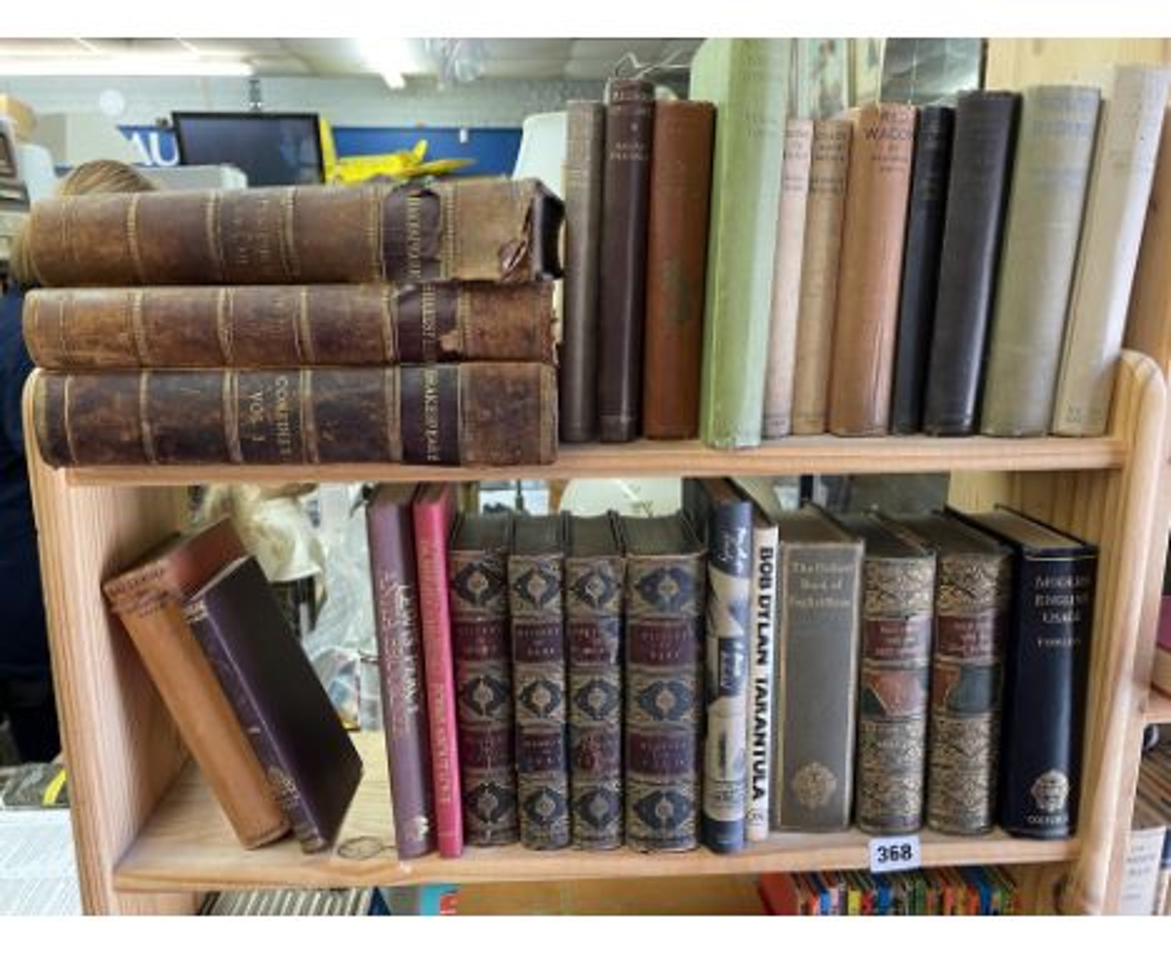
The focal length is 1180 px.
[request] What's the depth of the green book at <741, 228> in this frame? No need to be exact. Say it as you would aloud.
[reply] Seventy-six centimetres
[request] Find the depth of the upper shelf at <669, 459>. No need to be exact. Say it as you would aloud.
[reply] Seventy-eight centimetres
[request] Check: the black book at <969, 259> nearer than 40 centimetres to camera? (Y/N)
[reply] N
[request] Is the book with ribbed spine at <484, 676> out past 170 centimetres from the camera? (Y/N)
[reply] N
